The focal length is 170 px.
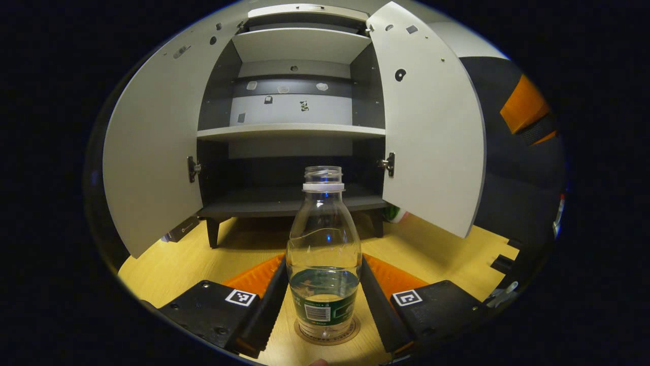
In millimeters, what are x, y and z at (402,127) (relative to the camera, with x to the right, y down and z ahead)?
(172, -144, 305)

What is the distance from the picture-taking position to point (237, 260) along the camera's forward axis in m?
0.314

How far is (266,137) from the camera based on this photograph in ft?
1.477

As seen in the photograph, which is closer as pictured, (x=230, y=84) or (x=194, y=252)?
(x=194, y=252)

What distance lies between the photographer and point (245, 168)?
548 mm

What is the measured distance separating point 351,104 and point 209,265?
0.796 m

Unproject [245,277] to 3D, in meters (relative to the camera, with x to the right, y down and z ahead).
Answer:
(-0.059, 0.077, 0.092)

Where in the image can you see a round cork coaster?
[351,331]

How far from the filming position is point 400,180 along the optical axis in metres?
0.333

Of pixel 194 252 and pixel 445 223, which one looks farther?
pixel 194 252

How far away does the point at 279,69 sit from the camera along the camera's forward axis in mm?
500

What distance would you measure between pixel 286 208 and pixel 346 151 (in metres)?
0.382

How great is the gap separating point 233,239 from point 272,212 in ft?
0.649

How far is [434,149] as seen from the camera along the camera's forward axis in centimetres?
23.1

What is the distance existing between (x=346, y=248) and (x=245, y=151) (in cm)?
55.7

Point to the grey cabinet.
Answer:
(290,132)

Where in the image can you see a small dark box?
(182, 230)

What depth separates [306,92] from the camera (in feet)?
1.830

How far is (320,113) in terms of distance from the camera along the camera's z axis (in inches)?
23.49

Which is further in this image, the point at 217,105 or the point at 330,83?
the point at 330,83
